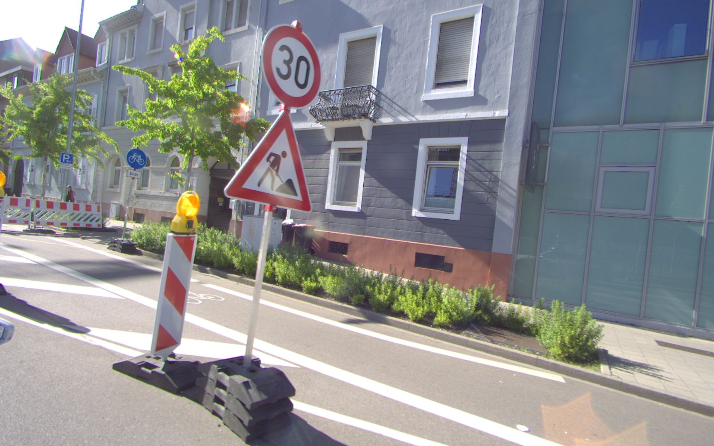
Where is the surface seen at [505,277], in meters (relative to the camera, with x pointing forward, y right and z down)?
(9.85, 3.95, 1.15)

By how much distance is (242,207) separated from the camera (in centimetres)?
1538

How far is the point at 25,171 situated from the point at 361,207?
1189 inches

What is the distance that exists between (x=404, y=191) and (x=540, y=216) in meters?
3.91

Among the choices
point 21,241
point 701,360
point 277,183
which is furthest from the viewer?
point 21,241

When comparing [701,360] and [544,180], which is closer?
[701,360]

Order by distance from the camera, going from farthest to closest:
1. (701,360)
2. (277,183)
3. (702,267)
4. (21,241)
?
(21,241) → (702,267) → (701,360) → (277,183)

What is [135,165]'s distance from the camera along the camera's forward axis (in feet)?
35.2

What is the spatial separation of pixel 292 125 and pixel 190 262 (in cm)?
156

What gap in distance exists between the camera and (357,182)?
12.8 meters

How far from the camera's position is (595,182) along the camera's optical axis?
9.09 m

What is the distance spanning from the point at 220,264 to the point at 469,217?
22.5 ft

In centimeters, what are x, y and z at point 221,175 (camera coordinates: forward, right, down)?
(1717, -642, -261)

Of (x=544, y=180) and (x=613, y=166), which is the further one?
(x=544, y=180)

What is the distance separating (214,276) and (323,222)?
508 centimetres

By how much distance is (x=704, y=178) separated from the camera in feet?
26.5

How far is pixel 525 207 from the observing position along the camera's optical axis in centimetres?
993

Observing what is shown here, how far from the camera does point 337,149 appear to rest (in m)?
13.0

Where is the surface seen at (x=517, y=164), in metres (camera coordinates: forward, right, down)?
(9.82, 4.24, -1.76)

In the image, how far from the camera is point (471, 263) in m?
10.4

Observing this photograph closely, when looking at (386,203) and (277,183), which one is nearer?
(277,183)

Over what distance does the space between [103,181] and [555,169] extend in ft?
78.5

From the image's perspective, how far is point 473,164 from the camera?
1044 cm
